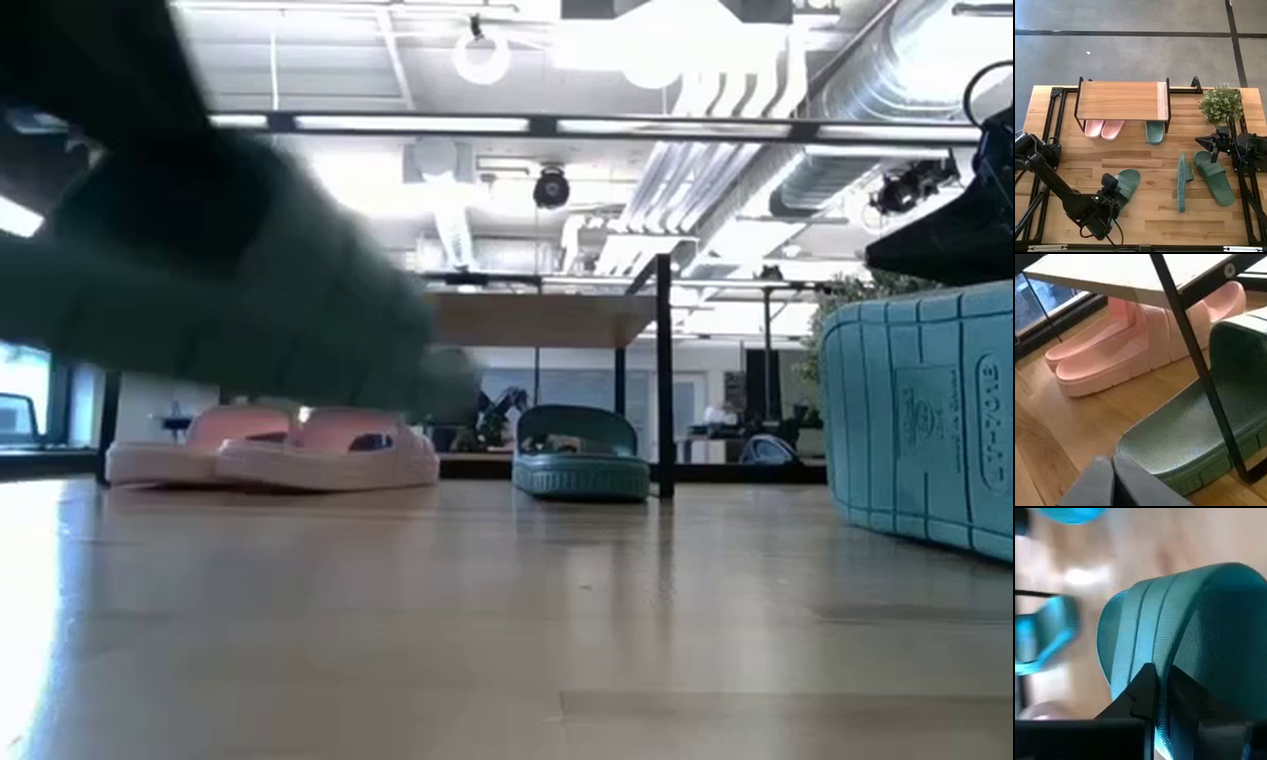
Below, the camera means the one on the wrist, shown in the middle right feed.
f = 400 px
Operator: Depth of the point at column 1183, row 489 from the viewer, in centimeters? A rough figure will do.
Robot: 29
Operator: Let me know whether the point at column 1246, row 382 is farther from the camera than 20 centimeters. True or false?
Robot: true
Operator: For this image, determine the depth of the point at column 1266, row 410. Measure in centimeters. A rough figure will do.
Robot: 30
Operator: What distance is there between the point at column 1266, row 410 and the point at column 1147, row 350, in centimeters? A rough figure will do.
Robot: 20
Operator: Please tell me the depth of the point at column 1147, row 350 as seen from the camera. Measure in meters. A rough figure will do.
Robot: 0.47
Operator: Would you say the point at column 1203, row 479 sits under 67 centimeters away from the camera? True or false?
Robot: true
